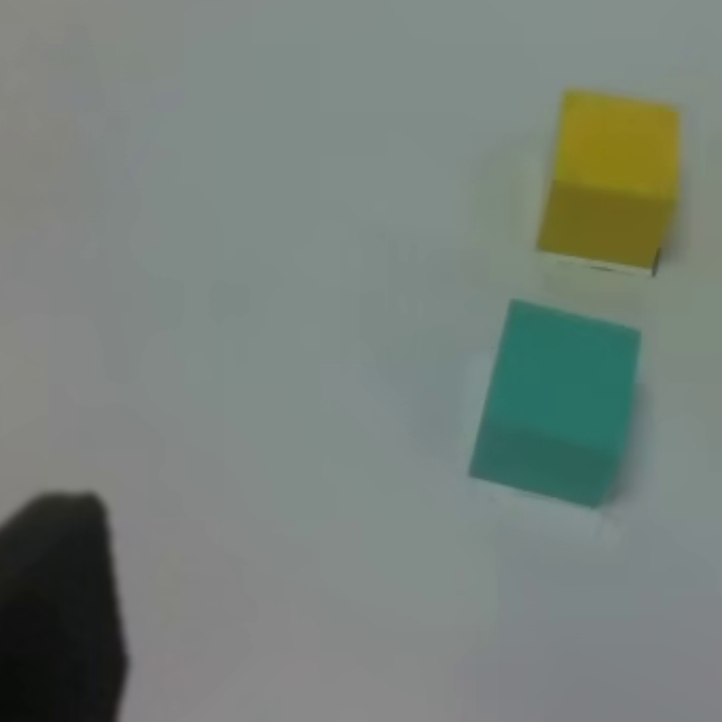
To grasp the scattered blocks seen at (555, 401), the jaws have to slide right.
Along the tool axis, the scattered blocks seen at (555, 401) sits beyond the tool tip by 211 mm.
